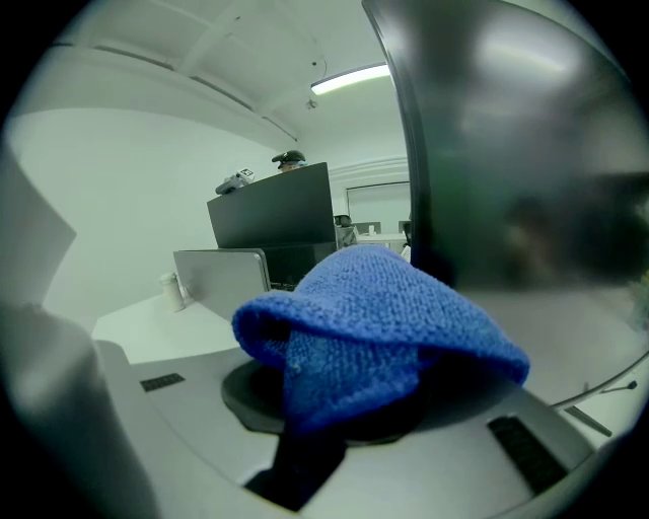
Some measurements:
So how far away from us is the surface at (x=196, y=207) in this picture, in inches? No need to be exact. Its depth is about 50 inches.
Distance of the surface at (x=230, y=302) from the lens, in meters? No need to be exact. Roughly 0.40 meters.
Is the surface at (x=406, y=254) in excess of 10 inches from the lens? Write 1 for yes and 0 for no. 1
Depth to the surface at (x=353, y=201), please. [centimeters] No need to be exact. I'd say 322 centimeters.
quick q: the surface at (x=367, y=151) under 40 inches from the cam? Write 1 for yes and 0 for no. 0
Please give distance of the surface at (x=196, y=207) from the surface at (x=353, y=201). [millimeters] I'd say 2834 millimeters.
